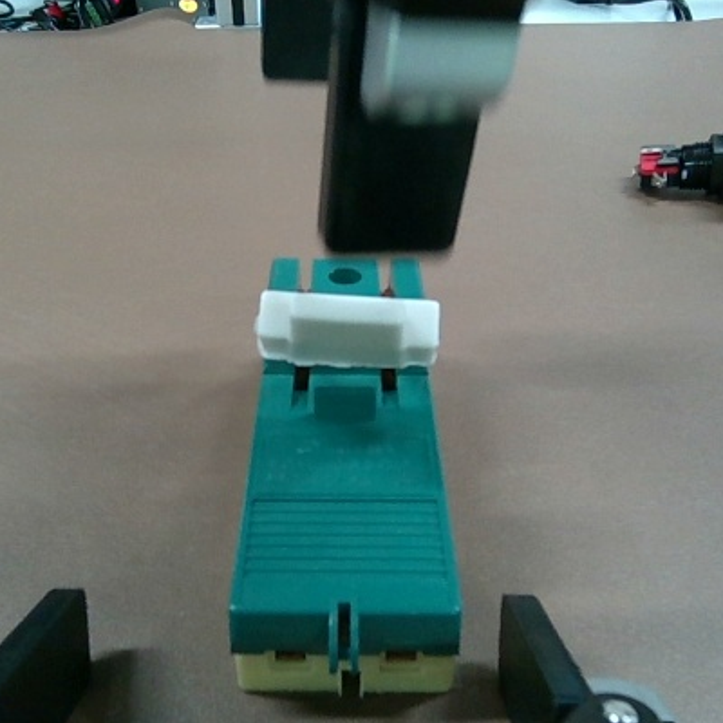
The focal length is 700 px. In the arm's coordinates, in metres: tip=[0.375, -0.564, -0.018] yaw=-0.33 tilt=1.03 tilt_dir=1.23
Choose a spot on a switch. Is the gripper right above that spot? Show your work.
Switch: pixel (340, 525)
Going straight down, the gripper lands at: (294, 634)
Error right in the picture ≈ 0.012 m
Error up in the picture ≈ 0.000 m
Picture right, in the arm's axes = (cos(yaw), sin(yaw)) = (cos(-0.33), sin(-0.33)) = (0.946, -0.324)
Picture up, in the arm's axes = (-sin(yaw), cos(yaw)) = (0.324, 0.946)
Move = error right * picture right + error up * picture up = 0.012 * (0.946, -0.324) + 0.000 * (0.324, 0.946) = (0.011, -0.004) m
Target = tip + move = (0.375, -0.564) + (0.011, -0.004) = (0.386, -0.568) m
Length of the move = sqrt(0.011^2 + (-0.004)^2) = 0.012 m
Lined up (within 0.02 m)? 0.012 < 0.02, so yes
